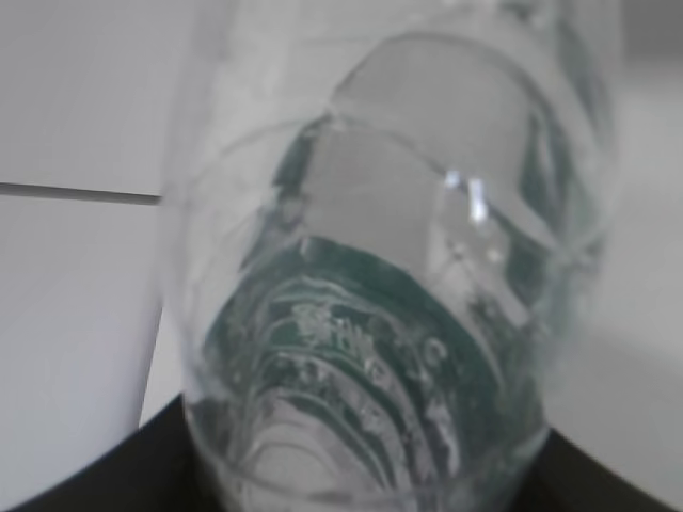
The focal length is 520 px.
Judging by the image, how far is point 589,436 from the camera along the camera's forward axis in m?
0.21

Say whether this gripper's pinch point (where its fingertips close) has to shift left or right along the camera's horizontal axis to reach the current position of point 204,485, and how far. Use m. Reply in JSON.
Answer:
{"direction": "left", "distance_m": 0.025}

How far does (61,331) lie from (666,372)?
14.78 inches

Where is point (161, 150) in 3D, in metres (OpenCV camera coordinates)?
(-0.136, -0.066, 0.397)

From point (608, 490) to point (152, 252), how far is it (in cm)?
39.4

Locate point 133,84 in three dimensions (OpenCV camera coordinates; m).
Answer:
(-0.145, -0.107, 0.370)

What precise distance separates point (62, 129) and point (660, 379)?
355 mm

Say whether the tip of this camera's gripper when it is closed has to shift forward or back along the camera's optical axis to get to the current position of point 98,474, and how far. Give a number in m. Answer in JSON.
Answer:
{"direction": "back", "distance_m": 0.048}

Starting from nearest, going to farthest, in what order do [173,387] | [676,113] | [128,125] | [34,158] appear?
[676,113]
[34,158]
[128,125]
[173,387]

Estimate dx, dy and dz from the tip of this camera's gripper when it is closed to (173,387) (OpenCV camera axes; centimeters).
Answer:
(-13.6, 8.8, 30.0)

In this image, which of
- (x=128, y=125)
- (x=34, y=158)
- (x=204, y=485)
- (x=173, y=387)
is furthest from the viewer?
(x=173, y=387)

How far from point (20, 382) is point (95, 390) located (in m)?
0.06

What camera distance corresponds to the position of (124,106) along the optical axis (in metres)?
0.37

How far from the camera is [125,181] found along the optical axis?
383 mm

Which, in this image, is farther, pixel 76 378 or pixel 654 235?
pixel 76 378

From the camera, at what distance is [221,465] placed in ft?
0.32

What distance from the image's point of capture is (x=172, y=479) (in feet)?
0.23

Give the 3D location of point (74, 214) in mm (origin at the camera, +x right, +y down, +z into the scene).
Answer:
(-184, -16, 364)

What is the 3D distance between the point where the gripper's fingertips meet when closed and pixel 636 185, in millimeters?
150

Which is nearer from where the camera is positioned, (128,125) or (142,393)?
(128,125)

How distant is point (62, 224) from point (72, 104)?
8.1cm

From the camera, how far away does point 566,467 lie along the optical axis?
76 mm

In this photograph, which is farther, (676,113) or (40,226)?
(40,226)

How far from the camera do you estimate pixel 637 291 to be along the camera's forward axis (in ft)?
0.67

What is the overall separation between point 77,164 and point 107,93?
0.05m

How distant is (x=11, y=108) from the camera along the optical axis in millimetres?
319

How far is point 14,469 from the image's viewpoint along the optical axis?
40.0 centimetres
